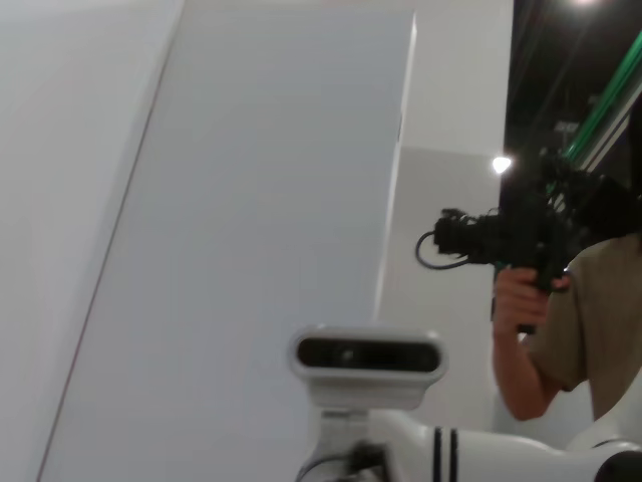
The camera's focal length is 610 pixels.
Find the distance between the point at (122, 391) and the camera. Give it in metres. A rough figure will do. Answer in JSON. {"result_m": 0.8}
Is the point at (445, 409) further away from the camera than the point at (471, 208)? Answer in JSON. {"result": false}
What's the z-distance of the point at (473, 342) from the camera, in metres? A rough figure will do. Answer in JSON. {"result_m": 1.8}
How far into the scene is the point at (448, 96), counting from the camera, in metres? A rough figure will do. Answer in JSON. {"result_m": 2.2}
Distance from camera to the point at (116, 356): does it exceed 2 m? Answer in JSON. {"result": false}
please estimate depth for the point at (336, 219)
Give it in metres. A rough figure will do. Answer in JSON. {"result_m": 0.8}
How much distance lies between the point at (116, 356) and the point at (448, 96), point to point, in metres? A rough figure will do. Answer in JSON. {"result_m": 1.8}
